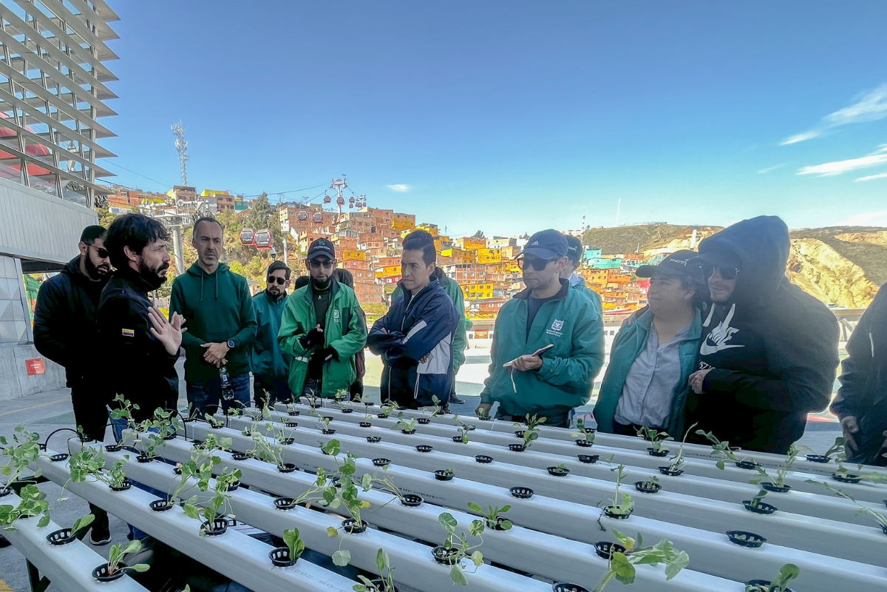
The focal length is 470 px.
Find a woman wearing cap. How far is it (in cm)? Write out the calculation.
Pixel: (655, 353)
Edge pixels: (628, 433), (688, 250)
Size in pixels = √((688 - 628)² + (433 - 250)²) = 193 px
Actual size ≈ 81.6 cm
Depth = focal length × actual size / size in pixels = 470 × 81.6 / 193 = 198.7 cm
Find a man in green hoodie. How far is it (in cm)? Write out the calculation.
Pixel: (213, 324)
Edge pixels: (207, 217), (225, 409)
Size in pixels = √((225 - 207)² + (409 - 217)²) = 193 px
Actual size ≈ 108.6 cm
Depth = focal length × actual size / size in pixels = 470 × 108.6 / 193 = 264.5 cm
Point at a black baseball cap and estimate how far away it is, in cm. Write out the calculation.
Pixel: (674, 266)
Edge pixels: (634, 272), (695, 263)
Size in pixels = √((695 - 634)² + (272 - 263)²) = 62 px
Actual size ≈ 26.0 cm
Depth = focal length × actual size / size in pixels = 470 × 26.0 / 62 = 197.1 cm
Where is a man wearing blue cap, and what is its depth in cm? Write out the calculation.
Pixel: (545, 342)
Edge pixels: (536, 414), (557, 231)
Size in pixels = √((557 - 536)² + (414 - 231)²) = 184 px
Actual size ≈ 84.9 cm
Depth = focal length × actual size / size in pixels = 470 × 84.9 / 184 = 216.9 cm
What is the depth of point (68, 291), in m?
2.532
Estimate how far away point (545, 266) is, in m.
2.177
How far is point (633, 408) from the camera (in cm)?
197.2
